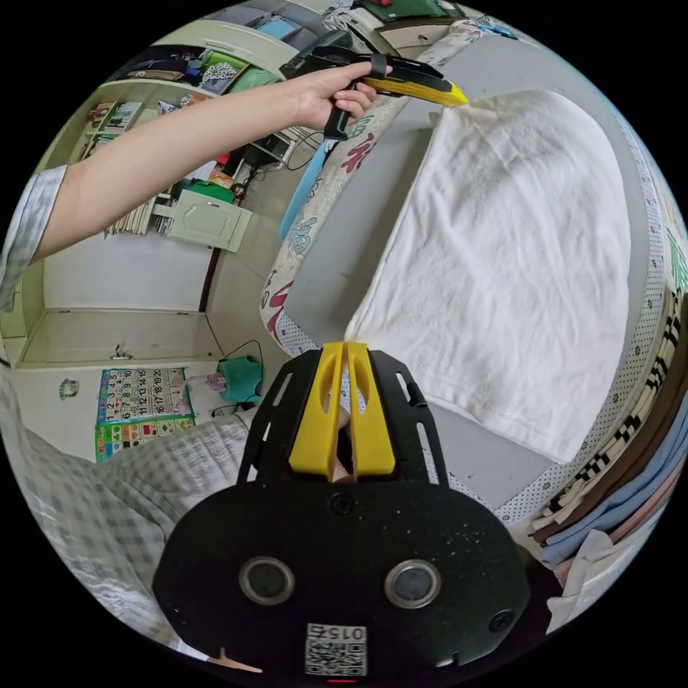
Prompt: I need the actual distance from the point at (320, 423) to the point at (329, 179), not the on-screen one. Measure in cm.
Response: Best guess: 38.4cm.

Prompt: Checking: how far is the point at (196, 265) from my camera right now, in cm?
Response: That's 189.5cm.

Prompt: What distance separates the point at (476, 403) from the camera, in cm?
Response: Roughly 15.9cm.

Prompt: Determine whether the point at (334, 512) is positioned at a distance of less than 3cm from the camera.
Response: No.

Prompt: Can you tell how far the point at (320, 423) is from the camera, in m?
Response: 0.073m, roughly.

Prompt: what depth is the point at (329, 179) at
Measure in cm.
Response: 27.8cm from the camera.

